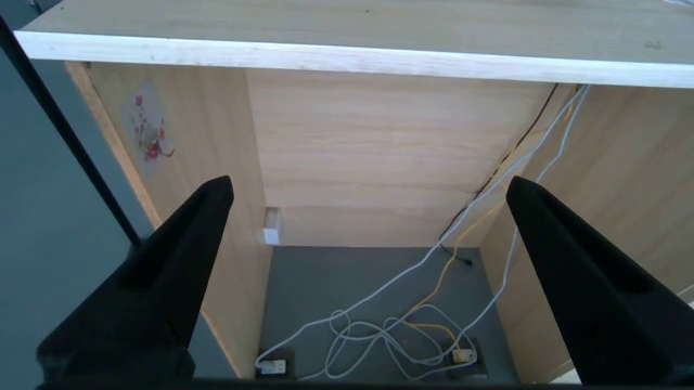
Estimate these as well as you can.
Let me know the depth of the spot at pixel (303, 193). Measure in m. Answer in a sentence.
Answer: Along the camera's viewing axis, the spot at pixel (303, 193) is 1.059 m out.
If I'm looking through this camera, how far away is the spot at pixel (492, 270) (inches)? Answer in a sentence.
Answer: The depth of the spot at pixel (492, 270) is 46.8 in.
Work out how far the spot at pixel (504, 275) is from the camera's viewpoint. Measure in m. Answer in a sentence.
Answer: Along the camera's viewing axis, the spot at pixel (504, 275) is 1.121 m out.
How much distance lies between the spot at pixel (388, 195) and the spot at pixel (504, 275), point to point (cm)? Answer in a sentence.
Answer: Taking depth into account, the spot at pixel (388, 195) and the spot at pixel (504, 275) are 43.5 cm apart.
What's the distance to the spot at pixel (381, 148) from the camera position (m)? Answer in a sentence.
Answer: In camera coordinates, the spot at pixel (381, 148) has a depth of 0.948 m.
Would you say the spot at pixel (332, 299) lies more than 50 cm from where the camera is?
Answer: Yep
